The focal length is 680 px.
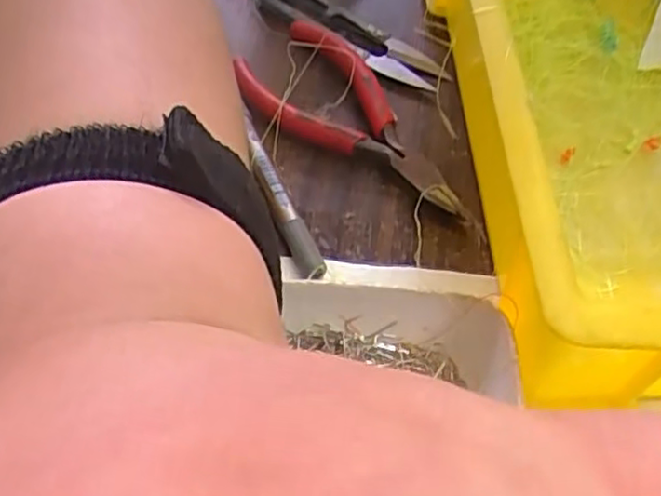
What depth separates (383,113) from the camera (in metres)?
0.282

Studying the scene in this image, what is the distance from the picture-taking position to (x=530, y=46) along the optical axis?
0.296 meters

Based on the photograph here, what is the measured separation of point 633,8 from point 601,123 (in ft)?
0.220

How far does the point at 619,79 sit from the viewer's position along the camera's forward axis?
28.8 centimetres

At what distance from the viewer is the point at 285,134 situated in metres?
0.287

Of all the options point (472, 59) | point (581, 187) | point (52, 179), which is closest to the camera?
point (52, 179)

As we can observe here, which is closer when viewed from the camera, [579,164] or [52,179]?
[52,179]

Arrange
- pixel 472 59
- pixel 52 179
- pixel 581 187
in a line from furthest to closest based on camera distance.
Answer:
pixel 472 59 → pixel 581 187 → pixel 52 179

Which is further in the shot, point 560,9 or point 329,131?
point 560,9

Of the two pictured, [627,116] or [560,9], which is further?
[560,9]

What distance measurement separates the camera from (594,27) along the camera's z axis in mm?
301

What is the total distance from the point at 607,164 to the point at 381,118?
3.54 inches

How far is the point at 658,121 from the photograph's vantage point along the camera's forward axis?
0.274 meters

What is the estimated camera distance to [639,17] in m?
0.306

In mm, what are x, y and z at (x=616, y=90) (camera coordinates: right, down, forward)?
(117, -64, 286)

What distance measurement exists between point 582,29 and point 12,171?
25.5 cm

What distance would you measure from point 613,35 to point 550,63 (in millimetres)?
34

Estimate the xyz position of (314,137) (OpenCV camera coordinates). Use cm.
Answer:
(-0.7, -4.5, 28.2)

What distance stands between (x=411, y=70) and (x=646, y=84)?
0.318 ft

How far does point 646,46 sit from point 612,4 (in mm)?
24

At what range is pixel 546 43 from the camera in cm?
29.9

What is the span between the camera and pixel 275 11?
0.336 metres

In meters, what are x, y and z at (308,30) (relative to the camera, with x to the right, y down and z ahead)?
(-0.010, -0.097, 0.310)
